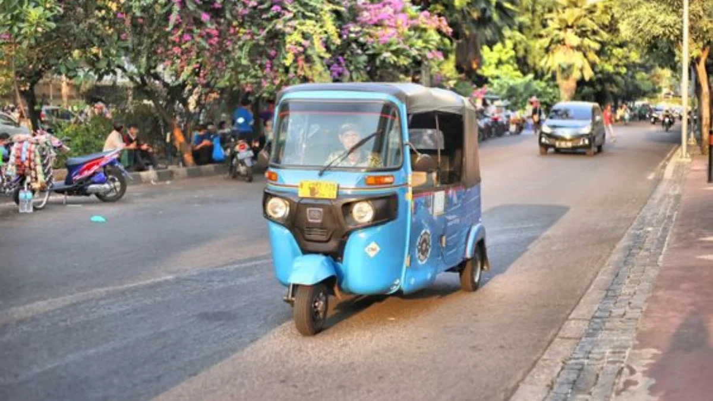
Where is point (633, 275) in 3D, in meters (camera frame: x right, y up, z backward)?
(2.85, -0.77, -9.38)

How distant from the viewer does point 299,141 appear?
751cm

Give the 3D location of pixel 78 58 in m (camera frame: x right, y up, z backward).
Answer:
(-6.11, 3.13, -20.05)

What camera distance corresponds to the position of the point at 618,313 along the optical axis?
771cm

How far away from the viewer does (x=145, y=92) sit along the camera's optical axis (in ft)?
73.0

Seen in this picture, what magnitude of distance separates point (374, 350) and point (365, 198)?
1189 mm

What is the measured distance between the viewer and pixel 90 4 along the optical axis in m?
19.5

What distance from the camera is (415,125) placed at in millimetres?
7953

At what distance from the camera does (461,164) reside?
8602mm

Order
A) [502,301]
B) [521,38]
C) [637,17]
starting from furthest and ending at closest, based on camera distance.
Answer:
[521,38], [637,17], [502,301]

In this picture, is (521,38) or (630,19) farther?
(521,38)

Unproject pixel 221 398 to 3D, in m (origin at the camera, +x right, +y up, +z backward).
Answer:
(-0.82, -1.20, -5.50)

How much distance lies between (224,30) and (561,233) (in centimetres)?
1067

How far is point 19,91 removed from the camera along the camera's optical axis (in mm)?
22438

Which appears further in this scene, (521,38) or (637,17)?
(521,38)

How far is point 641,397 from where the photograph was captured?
207 inches

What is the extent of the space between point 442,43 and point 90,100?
1460cm

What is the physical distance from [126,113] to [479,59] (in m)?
20.8

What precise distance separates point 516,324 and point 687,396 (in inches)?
94.6

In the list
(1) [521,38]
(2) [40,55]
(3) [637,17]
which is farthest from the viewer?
(1) [521,38]

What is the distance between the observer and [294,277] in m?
6.91

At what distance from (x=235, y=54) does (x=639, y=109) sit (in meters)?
65.3
